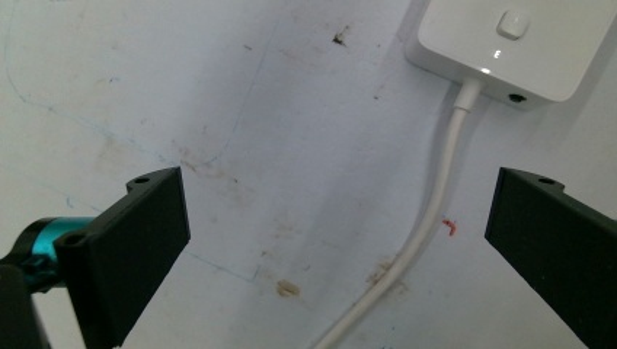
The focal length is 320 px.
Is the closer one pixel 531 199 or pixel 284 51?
pixel 531 199

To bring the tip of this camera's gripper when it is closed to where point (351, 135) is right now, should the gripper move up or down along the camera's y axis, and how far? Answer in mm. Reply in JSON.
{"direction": "up", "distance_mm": 31}

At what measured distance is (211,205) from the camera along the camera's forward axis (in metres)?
0.211

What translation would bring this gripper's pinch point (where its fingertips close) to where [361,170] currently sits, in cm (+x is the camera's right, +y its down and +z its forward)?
(2.4, -0.9, 8.7)

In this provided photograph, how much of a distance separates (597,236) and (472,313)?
0.160 m

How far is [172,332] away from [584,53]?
11.65 inches

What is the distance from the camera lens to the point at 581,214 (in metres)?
0.068

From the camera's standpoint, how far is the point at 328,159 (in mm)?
202

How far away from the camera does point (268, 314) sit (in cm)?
21.1

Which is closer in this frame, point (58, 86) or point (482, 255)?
point (482, 255)

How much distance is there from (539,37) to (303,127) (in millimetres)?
134

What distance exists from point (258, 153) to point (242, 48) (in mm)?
68

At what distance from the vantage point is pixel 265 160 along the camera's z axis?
0.206 m

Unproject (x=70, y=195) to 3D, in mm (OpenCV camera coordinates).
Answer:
(-167, 15, 221)

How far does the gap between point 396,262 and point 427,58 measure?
123mm

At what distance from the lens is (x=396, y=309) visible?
0.202m

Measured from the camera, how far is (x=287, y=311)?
209 mm

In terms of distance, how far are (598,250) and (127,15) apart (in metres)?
0.262

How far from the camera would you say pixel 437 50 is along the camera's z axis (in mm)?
164

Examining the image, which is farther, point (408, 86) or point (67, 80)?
point (67, 80)

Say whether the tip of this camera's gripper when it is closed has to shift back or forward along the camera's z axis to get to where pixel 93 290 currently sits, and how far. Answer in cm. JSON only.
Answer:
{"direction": "back", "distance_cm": 5.2}

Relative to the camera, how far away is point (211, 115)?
8.17 inches

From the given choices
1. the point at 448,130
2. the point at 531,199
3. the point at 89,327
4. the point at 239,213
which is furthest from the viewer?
the point at 239,213

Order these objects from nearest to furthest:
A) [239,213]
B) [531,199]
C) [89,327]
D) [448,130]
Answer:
[89,327], [531,199], [448,130], [239,213]

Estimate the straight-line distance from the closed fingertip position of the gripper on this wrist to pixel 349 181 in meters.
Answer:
0.090

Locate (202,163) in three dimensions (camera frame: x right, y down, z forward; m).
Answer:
(-0.069, -0.007, 0.210)

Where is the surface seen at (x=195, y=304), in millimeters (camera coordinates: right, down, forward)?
(-77, 90, 215)
